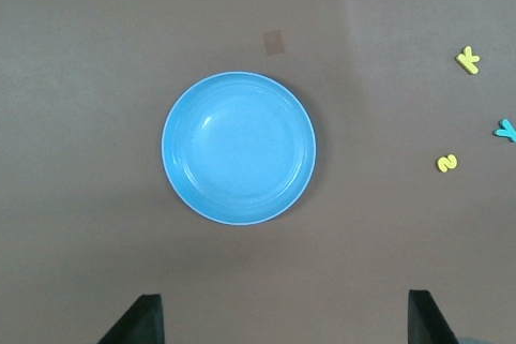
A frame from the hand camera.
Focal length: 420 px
Q1. how wide the blue plate seen at 238,132 is, in inches? Digits only.
A1. 7.7

Q2. What's the range from the camera to the blue plate seen at 238,132, in inches? Digits only.
A2. 21.6

